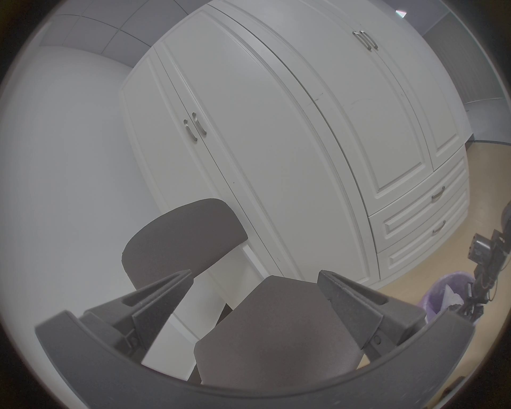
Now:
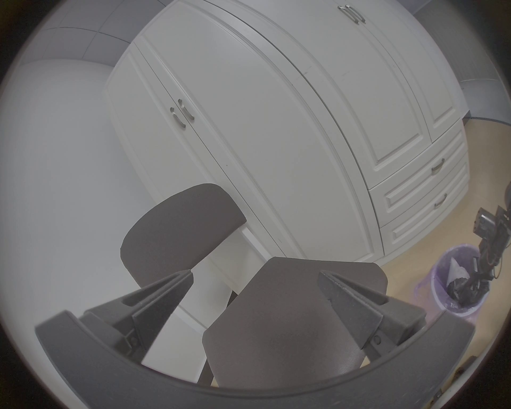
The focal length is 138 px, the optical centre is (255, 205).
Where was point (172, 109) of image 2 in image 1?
[185, 122]
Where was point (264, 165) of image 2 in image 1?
[269, 186]
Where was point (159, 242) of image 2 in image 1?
[161, 252]
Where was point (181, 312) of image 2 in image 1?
[177, 322]
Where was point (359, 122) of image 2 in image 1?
[363, 151]
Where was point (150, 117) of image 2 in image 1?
[163, 127]
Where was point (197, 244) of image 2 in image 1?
[198, 257]
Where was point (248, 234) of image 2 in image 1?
[248, 252]
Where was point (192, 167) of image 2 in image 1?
[200, 180]
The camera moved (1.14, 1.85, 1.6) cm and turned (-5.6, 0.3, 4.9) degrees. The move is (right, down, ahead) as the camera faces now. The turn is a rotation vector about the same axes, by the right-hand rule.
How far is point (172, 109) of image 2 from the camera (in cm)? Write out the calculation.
Same point in image 1: (185, 122)
Lens distortion: too large to triangulate
Depth by eye ≈ 41.4 cm
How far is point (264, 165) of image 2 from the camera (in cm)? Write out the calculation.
Same point in image 1: (269, 186)
Lens distortion: small
Without the rotation = (269, 186) rotated by (5.6, -0.3, -4.9) degrees = (266, 171)
Shift in y = 171 - 165 = 6 px, too small to triangulate
Depth by eye ≈ 44.2 cm
